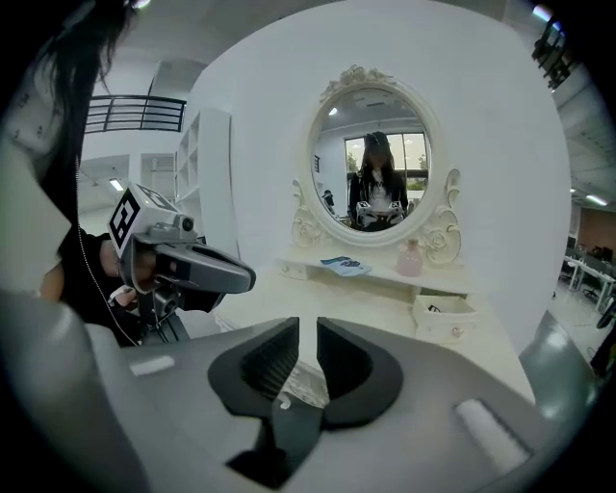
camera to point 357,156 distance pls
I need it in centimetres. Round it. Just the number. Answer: 47
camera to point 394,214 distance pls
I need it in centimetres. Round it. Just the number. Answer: 45
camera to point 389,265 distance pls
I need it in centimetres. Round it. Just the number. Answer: 45
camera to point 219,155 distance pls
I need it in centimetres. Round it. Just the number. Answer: 87
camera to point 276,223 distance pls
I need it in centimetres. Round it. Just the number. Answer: 78
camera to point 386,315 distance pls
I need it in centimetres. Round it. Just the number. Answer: 35
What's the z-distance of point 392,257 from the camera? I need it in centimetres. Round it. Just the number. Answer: 46
